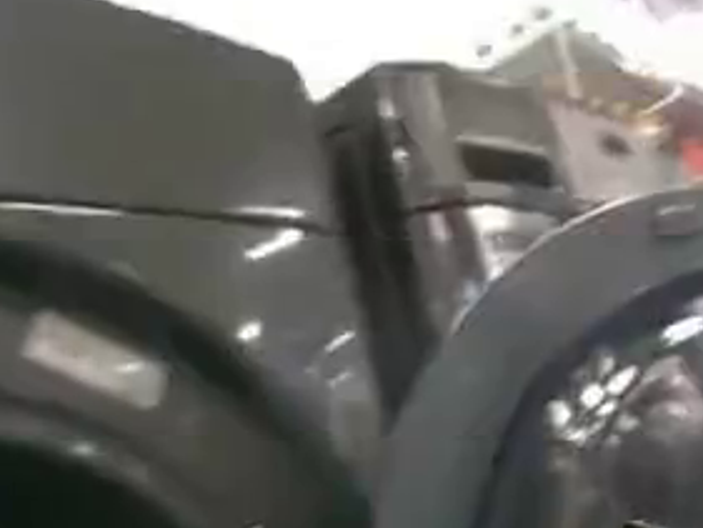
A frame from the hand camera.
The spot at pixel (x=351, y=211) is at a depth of 71.2 cm.
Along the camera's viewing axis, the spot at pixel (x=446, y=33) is 213.5 cm out.
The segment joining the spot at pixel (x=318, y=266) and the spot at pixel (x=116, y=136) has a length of 16.2 cm.
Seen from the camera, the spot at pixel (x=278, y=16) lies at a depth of 168.0 cm.
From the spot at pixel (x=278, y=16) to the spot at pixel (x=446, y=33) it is 60.1 cm.
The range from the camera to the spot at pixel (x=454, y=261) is 68.2 cm.
